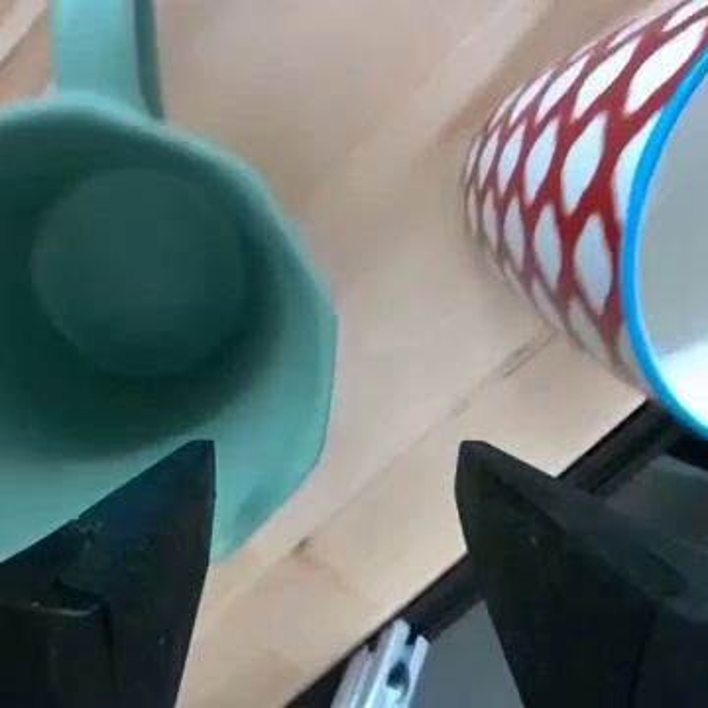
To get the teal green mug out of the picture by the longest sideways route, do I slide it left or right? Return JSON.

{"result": "right"}

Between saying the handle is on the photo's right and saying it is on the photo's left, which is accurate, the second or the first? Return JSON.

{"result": "the second"}

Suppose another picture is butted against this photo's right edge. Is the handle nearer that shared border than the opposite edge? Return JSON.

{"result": "no"}

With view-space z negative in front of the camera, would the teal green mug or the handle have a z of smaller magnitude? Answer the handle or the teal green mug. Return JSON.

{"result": "the handle"}

